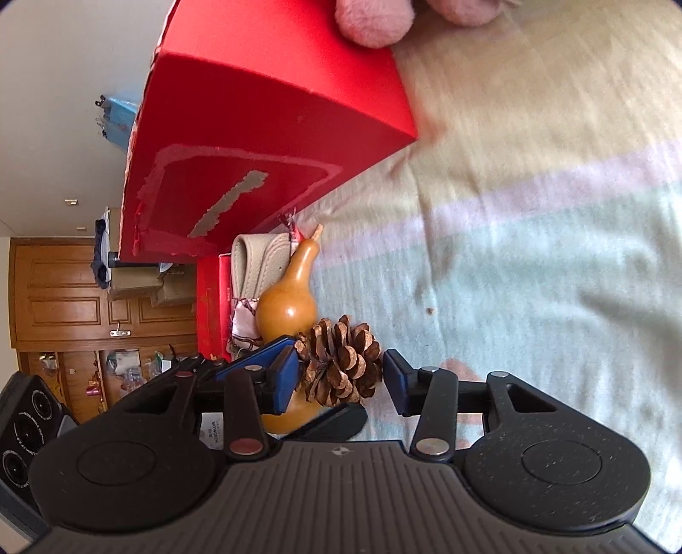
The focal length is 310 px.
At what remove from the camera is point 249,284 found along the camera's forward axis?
0.210 meters

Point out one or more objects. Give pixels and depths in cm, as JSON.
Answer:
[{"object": "orange gourd", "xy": [286, 305], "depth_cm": 18.6}, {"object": "brown pine cone", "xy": [339, 362], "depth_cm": 13.0}]

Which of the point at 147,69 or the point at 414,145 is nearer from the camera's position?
the point at 414,145

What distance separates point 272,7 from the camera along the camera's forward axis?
10.2 cm

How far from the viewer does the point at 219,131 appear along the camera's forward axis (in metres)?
0.120

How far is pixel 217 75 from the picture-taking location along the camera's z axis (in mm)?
88

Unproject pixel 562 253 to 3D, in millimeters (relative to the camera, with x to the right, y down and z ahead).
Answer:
(82, -8, 98)

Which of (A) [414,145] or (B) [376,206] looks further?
(B) [376,206]

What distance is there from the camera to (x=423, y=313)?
0.490 ft

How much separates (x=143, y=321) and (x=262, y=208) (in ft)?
8.273

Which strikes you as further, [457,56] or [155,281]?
[155,281]

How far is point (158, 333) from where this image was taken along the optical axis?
222.8cm

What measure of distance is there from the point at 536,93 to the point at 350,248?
0.134 metres

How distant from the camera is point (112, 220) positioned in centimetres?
104.4

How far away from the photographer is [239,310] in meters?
0.197

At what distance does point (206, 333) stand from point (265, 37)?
0.880 ft

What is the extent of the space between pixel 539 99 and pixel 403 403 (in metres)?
0.130

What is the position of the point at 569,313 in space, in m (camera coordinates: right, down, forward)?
(0.085, 0.014, 0.096)
